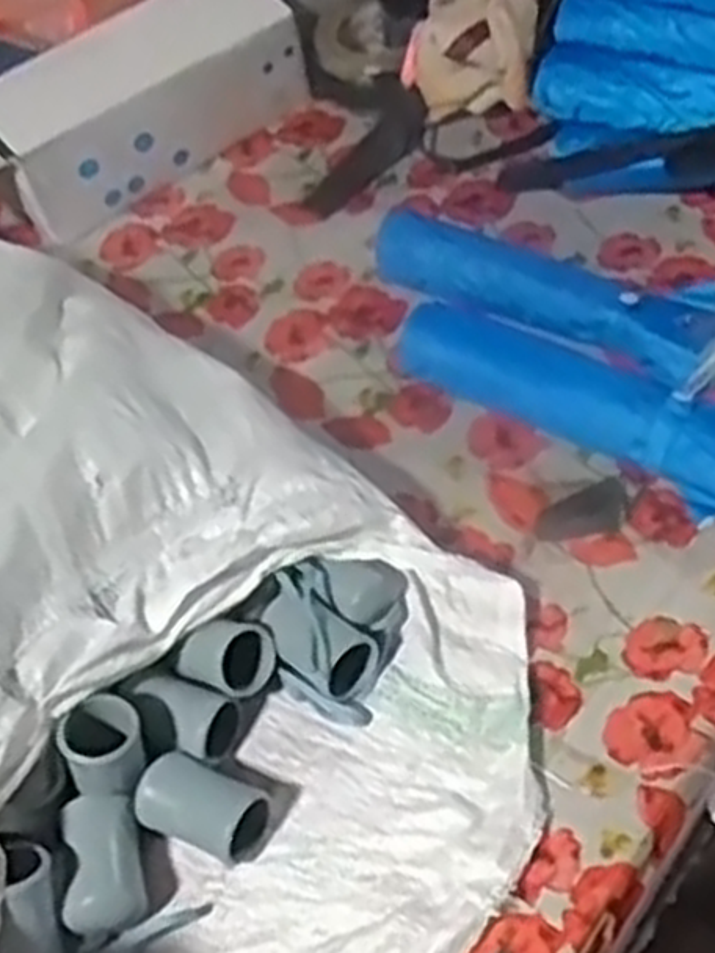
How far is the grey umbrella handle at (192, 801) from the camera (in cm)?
59.4
